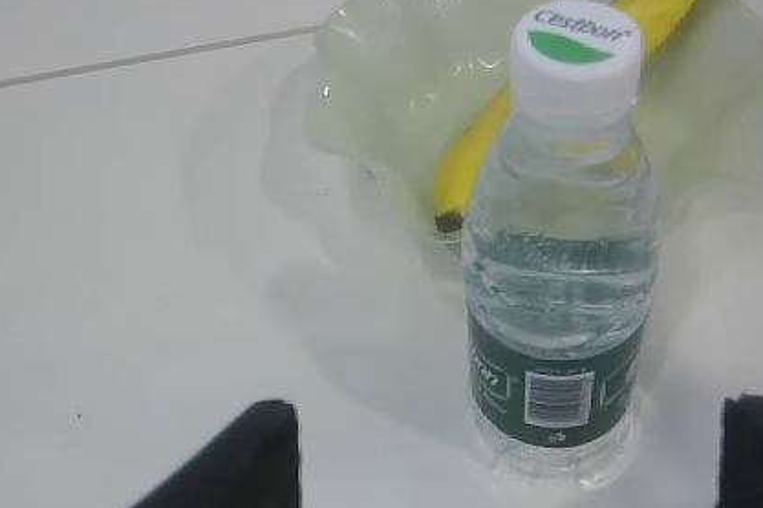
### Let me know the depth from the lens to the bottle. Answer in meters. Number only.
0.240

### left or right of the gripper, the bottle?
right

